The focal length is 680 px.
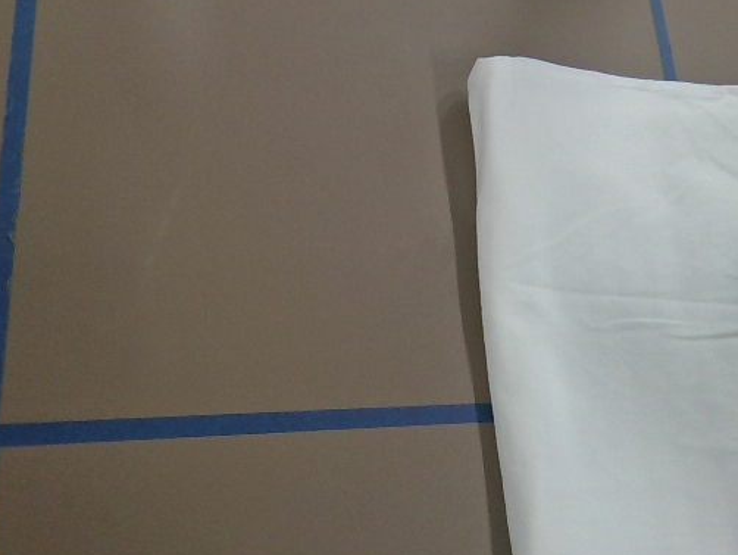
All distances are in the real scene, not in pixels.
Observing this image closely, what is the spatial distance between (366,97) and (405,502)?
0.729 ft

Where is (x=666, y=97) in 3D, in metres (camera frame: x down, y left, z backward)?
(-0.118, -0.195, -0.442)

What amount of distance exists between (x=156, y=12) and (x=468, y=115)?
18.5 cm

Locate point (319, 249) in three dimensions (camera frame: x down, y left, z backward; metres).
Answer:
(-0.015, 0.026, -0.362)

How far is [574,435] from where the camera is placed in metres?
0.36

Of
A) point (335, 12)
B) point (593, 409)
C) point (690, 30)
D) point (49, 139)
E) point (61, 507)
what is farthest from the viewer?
point (690, 30)

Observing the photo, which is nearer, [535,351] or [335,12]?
[535,351]

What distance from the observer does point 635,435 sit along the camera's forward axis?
1.221 feet

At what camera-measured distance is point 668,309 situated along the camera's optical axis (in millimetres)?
407

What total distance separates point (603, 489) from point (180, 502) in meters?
0.21

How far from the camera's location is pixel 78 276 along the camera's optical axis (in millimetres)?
329

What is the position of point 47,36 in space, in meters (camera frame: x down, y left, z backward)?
(-0.125, 0.166, -0.356)

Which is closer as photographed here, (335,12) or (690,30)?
(335,12)

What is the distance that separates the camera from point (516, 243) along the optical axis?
39.1cm

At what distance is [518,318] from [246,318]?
5.80 inches

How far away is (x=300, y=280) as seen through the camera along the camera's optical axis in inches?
13.96

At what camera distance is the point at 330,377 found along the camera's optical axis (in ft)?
1.13

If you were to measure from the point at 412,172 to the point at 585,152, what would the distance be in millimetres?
117

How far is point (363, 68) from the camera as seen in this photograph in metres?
0.40

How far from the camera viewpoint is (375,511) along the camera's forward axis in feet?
1.09

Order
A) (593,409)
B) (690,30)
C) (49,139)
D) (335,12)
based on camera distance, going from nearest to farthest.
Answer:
1. (49,139)
2. (593,409)
3. (335,12)
4. (690,30)

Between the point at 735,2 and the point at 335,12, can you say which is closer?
the point at 335,12

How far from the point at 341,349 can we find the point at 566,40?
0.26 metres
